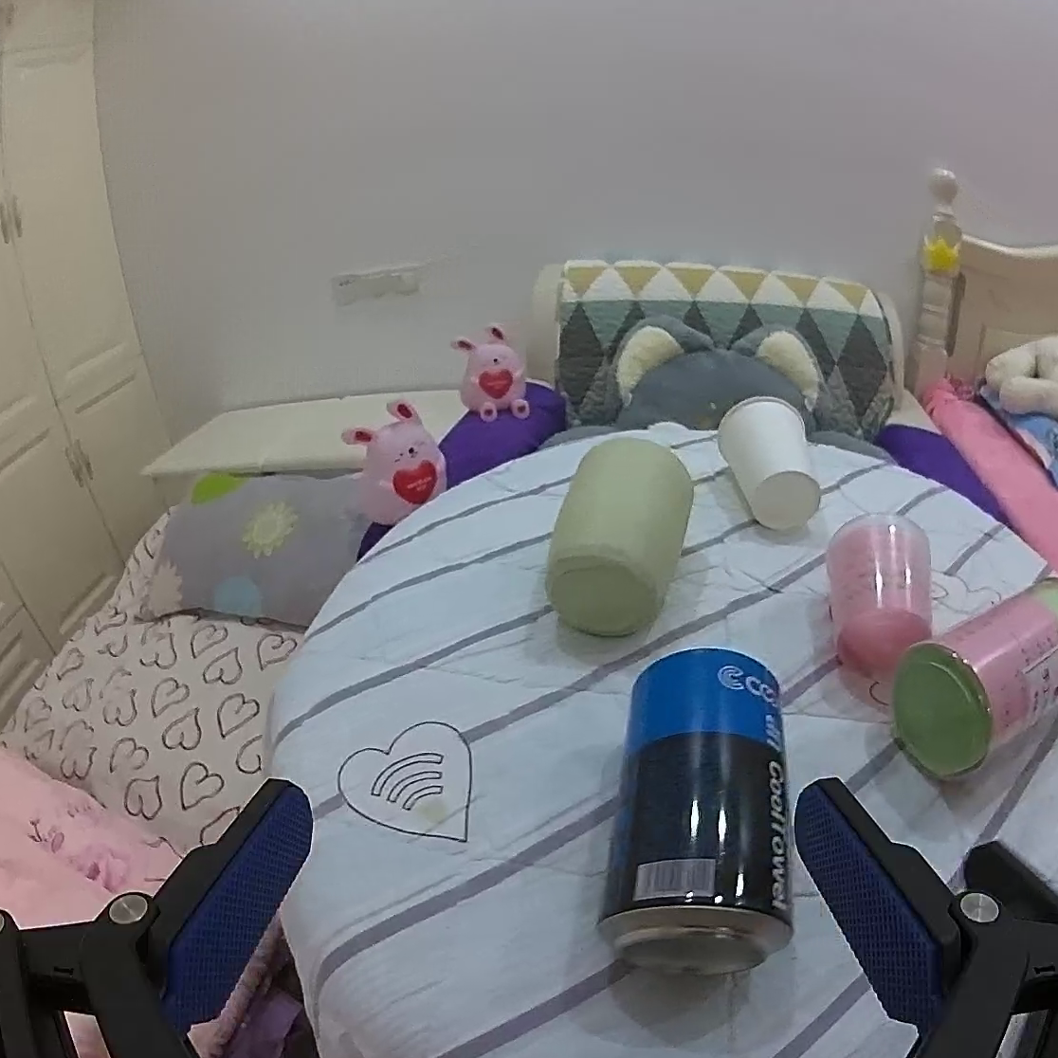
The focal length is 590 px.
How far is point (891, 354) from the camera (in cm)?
90.5
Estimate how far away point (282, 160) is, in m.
1.009
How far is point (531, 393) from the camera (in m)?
0.994
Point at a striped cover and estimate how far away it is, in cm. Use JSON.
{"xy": [466, 986], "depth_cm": 18.1}
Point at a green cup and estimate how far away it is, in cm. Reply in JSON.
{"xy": [618, 537], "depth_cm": 29.4}
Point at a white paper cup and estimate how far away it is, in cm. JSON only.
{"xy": [770, 460], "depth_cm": 37.2}
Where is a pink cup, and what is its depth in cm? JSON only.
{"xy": [885, 588], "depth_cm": 26.2}
